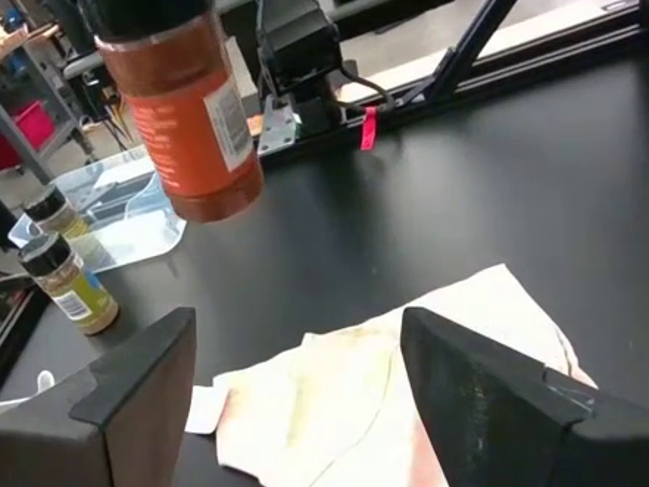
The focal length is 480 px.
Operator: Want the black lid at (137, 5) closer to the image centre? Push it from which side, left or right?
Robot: left
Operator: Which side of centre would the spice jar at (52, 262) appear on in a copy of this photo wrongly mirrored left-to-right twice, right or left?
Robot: left
